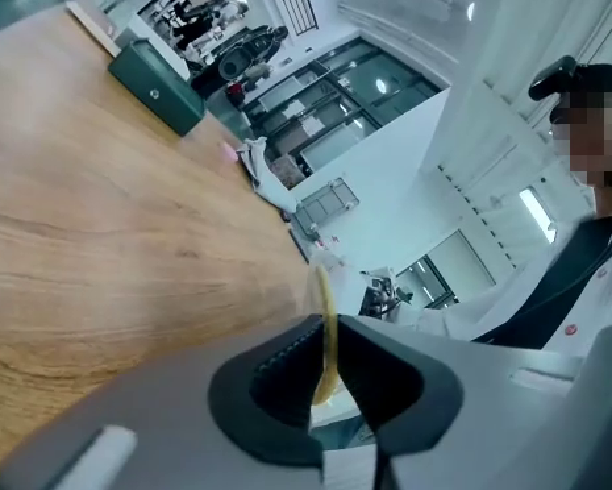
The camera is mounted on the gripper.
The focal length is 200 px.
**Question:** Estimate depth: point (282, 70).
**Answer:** 3.98 meters

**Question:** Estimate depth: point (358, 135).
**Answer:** 3.68 meters

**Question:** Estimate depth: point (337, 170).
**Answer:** 3.37 meters

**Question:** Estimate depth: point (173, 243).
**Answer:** 0.26 meters

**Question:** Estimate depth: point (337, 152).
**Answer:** 3.79 meters

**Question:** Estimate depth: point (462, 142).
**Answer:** 1.85 meters

